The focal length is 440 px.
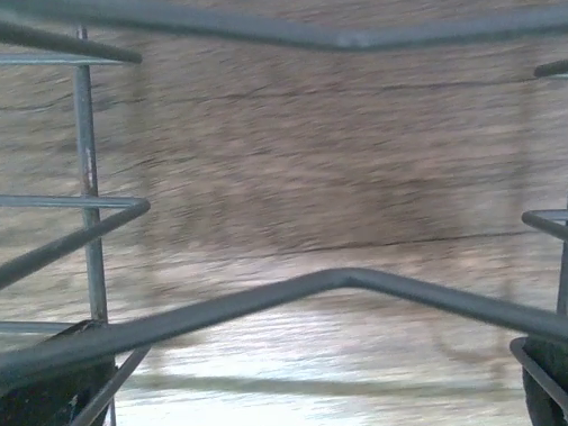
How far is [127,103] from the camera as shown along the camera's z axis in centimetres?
11.2

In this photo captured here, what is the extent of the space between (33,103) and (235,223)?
2.34 inches

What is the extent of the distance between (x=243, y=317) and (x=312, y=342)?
0.066 ft

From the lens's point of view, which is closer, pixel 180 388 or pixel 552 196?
pixel 552 196

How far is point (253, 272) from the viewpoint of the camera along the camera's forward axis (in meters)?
0.119

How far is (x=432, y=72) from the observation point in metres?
0.104

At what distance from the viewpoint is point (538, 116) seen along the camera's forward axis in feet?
0.342

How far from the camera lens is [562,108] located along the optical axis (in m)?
0.103

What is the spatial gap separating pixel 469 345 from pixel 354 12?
9.3 cm

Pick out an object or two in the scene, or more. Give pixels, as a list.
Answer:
- thin grey wire dish rack (342, 37)

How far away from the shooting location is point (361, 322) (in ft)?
0.394

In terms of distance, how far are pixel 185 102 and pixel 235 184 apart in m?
0.024

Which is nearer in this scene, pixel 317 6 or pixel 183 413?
pixel 317 6

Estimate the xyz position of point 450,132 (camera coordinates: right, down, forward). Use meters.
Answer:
(0.042, -0.020, 0.107)

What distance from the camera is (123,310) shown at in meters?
0.125

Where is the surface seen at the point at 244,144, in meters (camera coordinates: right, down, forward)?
(-0.010, -0.017, 0.112)

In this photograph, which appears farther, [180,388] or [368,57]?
[180,388]

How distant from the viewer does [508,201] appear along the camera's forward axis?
0.359 ft
